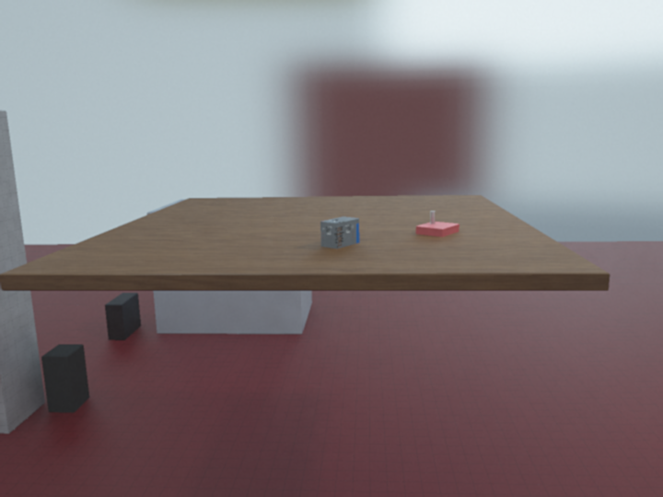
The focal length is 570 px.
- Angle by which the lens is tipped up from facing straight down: 78°
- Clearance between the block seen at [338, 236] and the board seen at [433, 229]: 15.5cm
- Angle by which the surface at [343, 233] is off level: 90°
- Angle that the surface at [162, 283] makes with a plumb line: 0°
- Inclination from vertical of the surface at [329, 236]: 0°
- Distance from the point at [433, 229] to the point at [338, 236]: 23.5cm
